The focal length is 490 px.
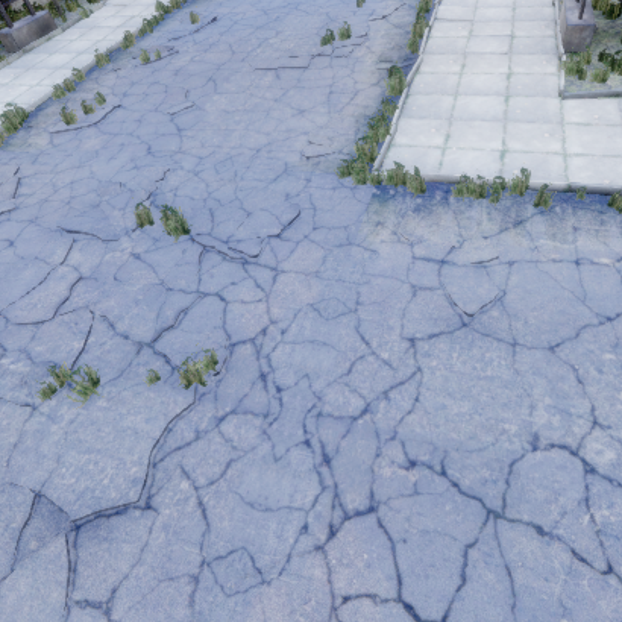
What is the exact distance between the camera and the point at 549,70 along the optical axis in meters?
9.58

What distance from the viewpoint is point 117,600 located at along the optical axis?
15.4 feet

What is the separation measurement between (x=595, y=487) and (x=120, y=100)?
12042 mm

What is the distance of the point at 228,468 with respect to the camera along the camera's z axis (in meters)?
5.28

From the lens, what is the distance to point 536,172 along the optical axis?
7.55 m

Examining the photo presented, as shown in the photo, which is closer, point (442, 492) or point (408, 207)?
point (442, 492)

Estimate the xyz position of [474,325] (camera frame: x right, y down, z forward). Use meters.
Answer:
(2.01, 0.15, 5.89)

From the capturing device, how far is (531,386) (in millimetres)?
5280

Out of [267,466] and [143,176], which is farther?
[143,176]

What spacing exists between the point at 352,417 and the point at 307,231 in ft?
10.5

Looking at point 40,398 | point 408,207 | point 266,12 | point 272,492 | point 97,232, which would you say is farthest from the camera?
point 266,12

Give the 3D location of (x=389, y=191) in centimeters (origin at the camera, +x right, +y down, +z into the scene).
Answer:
(130, -199, 778)

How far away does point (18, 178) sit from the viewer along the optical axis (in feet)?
31.4

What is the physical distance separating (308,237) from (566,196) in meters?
4.00

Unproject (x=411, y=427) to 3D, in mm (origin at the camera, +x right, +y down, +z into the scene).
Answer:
(1081, 1198, 5223)

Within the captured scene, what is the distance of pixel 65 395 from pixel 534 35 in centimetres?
1215

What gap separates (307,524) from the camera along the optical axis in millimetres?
4808

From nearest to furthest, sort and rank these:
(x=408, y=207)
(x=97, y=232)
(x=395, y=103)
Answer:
(x=408, y=207)
(x=97, y=232)
(x=395, y=103)

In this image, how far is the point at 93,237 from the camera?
8161 mm

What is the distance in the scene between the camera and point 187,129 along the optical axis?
33.1 ft

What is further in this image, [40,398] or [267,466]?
[40,398]

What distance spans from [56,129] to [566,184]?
10481 mm

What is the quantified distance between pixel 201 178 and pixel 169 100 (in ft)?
11.8
